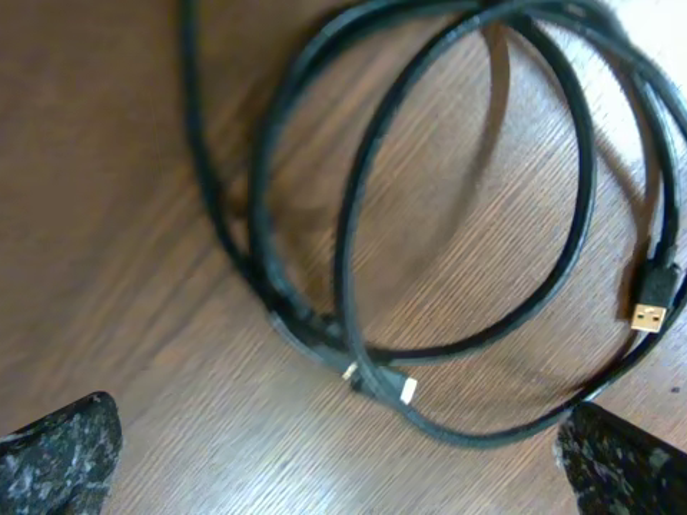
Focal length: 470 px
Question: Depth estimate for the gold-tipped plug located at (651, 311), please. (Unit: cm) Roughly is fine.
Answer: 20 cm

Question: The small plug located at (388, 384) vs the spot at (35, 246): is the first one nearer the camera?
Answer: no

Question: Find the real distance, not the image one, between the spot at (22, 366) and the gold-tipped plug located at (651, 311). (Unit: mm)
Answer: 257 mm

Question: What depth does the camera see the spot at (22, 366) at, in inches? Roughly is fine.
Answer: 7 in

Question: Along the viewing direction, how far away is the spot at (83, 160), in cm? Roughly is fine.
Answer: 15 cm

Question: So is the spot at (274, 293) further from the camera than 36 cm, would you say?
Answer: no

